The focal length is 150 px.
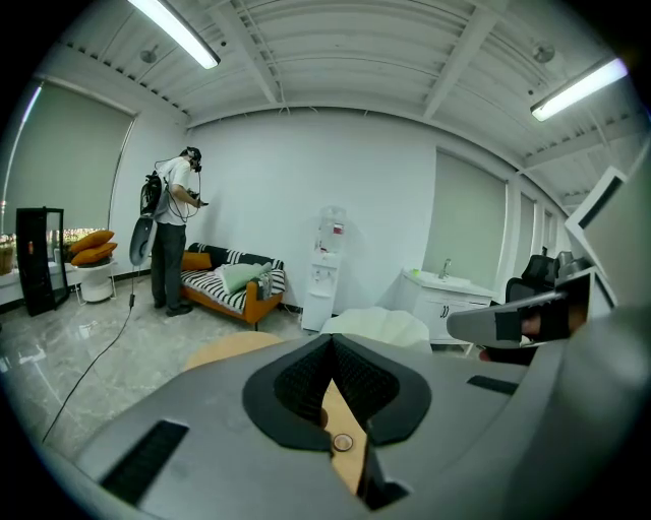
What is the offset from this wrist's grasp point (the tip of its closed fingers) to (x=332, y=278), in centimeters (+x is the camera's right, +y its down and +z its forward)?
(2.3, 12.7, 135.6)

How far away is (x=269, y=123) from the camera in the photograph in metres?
1.576

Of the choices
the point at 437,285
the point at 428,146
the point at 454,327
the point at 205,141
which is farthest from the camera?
the point at 205,141

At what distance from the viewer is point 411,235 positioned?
1.626 meters

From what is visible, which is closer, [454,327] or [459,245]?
[454,327]

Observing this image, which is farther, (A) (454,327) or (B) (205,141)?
(B) (205,141)

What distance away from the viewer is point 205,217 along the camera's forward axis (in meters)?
1.826

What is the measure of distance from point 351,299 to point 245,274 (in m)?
1.189

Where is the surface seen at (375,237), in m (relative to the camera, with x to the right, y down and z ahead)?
(0.526, -0.258, 1.668)

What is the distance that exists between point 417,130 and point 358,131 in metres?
0.767

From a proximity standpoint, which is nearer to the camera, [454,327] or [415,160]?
[454,327]

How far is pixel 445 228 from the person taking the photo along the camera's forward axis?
159.4 cm

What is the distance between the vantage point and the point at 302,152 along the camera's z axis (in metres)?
1.605

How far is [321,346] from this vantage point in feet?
0.304

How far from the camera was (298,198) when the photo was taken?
1684mm

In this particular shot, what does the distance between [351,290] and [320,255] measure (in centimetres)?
61.7

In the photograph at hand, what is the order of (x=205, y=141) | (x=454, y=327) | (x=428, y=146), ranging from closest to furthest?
(x=454, y=327) → (x=428, y=146) → (x=205, y=141)

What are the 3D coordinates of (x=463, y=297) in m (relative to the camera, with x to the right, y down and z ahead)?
(1.297, 0.358, 1.184)

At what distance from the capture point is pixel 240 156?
5.476ft

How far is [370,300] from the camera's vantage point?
176.6 centimetres

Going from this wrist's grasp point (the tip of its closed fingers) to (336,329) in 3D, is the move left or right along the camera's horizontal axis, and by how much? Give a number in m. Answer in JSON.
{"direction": "right", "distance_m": 0.054}

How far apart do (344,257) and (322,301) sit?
55.5cm

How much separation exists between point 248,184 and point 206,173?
2.783 feet

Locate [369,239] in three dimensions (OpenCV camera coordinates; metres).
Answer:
(0.457, -0.235, 1.678)

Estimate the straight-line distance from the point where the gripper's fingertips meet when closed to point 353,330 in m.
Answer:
1.297

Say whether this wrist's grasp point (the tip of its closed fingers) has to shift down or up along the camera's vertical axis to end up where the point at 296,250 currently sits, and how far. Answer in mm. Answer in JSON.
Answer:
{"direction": "up", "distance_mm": 168}

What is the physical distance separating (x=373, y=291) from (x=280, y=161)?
76.35 inches
